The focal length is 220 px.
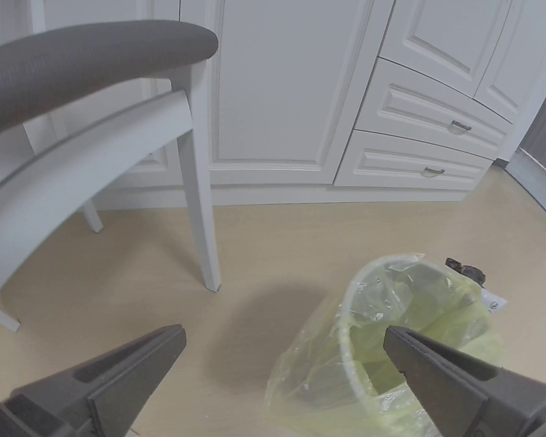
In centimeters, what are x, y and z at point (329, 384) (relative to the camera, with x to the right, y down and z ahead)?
(5.0, 15.3, 16.8)

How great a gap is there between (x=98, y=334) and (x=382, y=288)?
512 millimetres

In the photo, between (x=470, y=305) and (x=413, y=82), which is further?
(x=413, y=82)

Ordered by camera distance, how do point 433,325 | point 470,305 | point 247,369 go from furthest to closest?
point 247,369
point 433,325
point 470,305

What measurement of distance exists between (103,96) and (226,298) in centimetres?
48.7

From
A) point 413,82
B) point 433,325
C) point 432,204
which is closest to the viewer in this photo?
point 433,325

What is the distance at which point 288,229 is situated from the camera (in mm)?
606

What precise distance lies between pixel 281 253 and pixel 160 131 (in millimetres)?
430

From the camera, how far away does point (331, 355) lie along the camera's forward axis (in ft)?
0.578

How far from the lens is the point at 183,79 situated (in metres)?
0.172

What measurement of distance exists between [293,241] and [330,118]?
324 millimetres

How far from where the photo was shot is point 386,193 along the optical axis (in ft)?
2.377

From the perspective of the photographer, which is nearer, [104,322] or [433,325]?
[433,325]

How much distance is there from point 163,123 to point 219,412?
0.419 meters

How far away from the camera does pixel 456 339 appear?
0.700ft

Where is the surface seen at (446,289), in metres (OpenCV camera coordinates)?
(0.234, 0.097, 0.238)

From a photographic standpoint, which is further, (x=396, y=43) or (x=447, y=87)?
(x=447, y=87)

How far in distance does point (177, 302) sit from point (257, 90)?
0.462 metres

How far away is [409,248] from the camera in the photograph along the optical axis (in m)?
0.611

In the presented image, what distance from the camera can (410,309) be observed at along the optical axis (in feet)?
0.845

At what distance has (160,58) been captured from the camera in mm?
107

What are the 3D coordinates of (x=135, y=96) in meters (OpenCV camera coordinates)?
(-0.273, -0.241, 0.363)

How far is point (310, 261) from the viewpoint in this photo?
53.7cm
